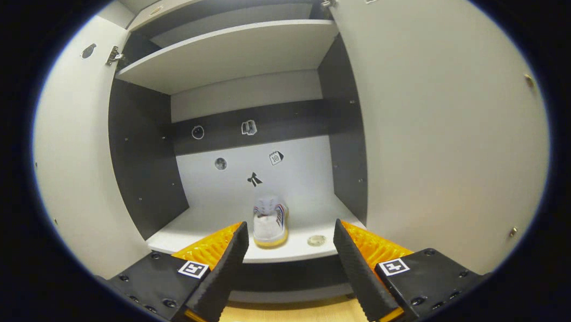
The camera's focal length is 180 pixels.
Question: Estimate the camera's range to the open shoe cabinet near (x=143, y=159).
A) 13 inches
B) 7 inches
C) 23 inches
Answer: A

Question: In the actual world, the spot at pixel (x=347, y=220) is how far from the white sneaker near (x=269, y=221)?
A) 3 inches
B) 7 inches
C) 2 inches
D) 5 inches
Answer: B

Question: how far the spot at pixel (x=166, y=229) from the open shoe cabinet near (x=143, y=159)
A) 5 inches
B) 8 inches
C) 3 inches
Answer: B

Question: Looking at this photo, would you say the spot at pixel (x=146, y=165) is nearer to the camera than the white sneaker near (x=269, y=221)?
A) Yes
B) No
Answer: B

